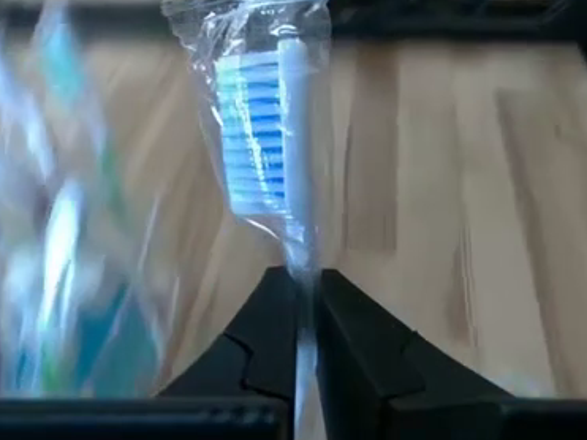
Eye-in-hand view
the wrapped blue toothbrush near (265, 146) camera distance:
4 inches
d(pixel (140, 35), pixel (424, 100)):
14 inches
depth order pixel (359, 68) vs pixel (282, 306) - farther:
Pixel (359, 68)
